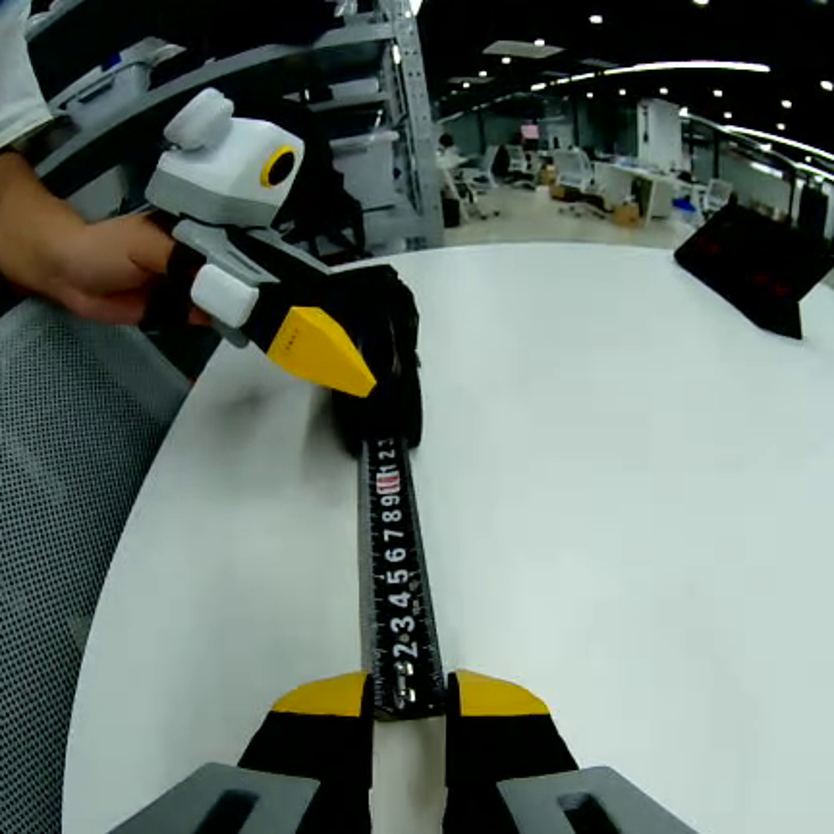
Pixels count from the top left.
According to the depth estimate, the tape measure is 0.14 m from the camera.
